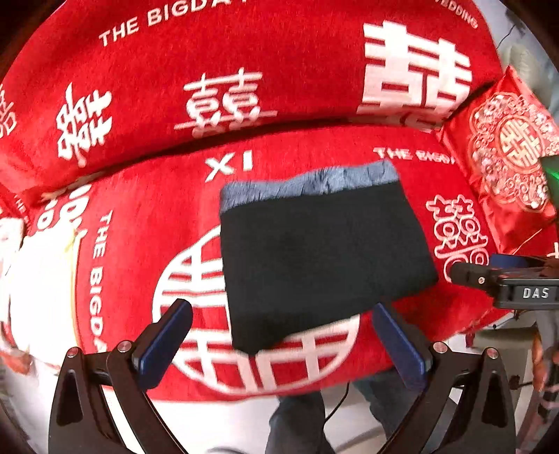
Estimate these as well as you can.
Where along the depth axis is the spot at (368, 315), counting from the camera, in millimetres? Somewhere near 283 mm.
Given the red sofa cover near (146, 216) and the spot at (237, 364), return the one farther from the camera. That would be the red sofa cover near (146, 216).
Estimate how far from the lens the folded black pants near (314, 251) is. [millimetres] It's 267 mm away.
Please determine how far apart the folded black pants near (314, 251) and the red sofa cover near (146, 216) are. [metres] 0.315 m
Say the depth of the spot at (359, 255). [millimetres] I'd estimate 263 mm.
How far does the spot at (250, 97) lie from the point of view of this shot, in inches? I'd estimate 13.6 in.
